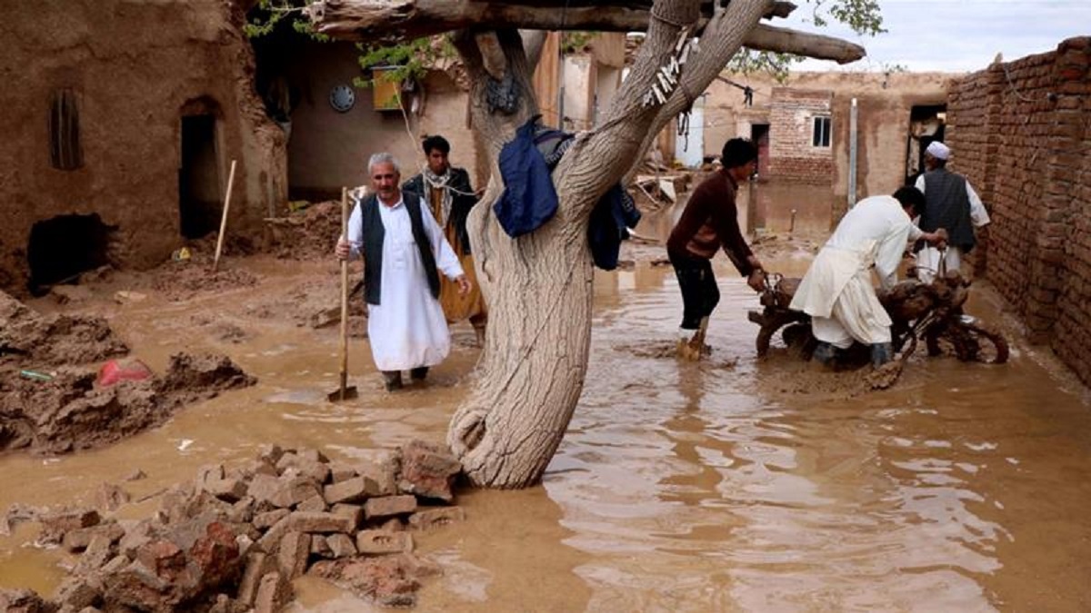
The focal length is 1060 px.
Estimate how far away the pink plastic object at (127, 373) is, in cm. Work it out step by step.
Edge pixels: (95, 382), (152, 372)
Actual span ~ 39.7 cm
Span in the image = sqrt((152 - 95)**2 + (382 - 372)**2) = 58 px
Distance from the camera = focal length * actual span / span in the image = 1060 * 39.7 / 58 = 725.6 cm
